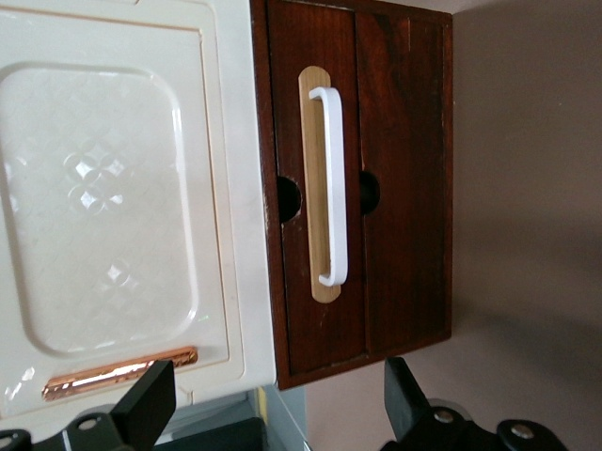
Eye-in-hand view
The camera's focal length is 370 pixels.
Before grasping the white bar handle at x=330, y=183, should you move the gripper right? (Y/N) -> Y
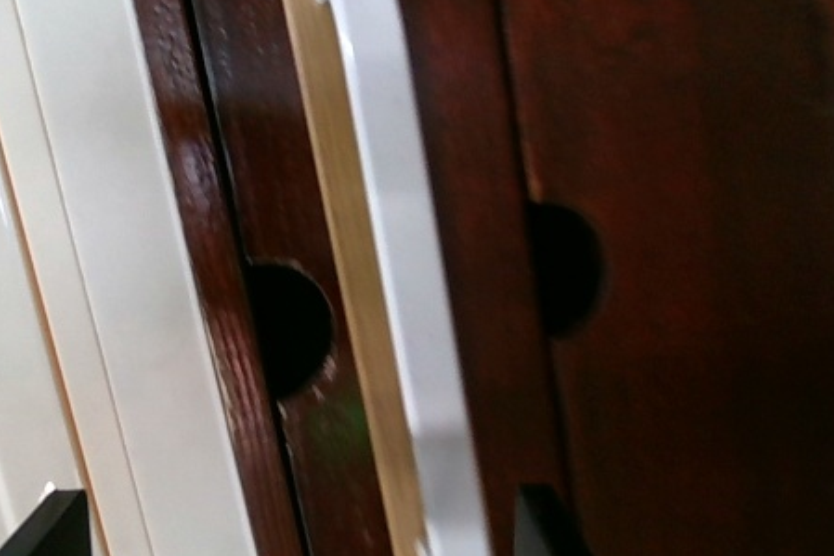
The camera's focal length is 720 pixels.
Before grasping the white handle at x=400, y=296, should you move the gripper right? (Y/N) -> Y
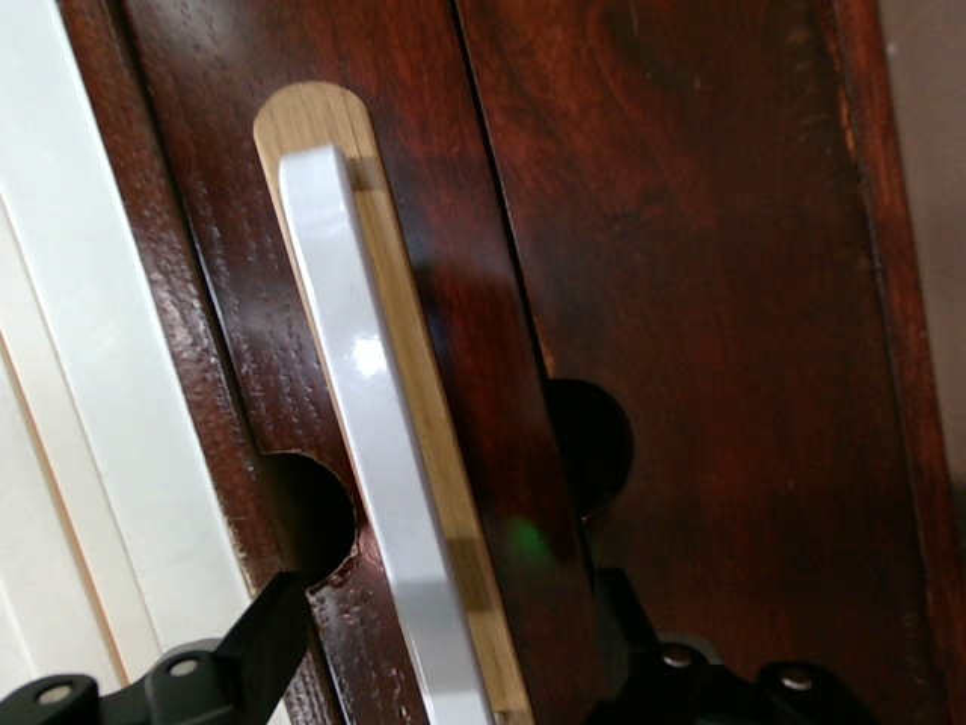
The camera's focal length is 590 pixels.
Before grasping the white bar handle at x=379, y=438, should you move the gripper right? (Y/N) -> N
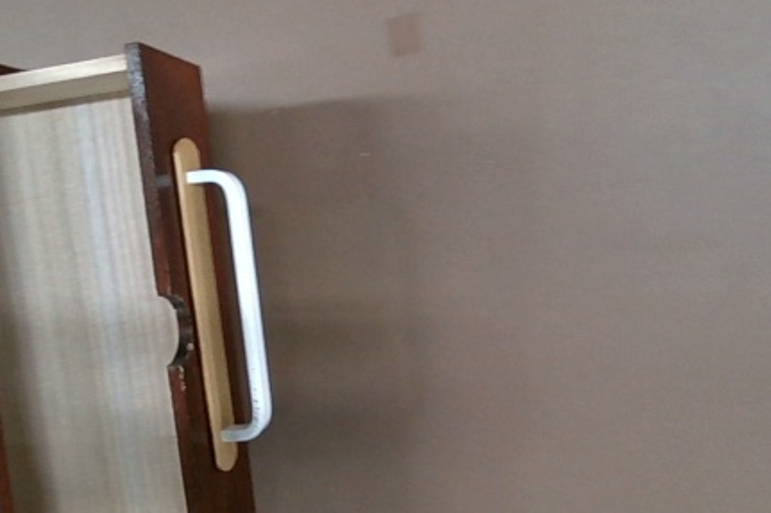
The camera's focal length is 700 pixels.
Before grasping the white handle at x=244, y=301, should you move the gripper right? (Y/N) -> N
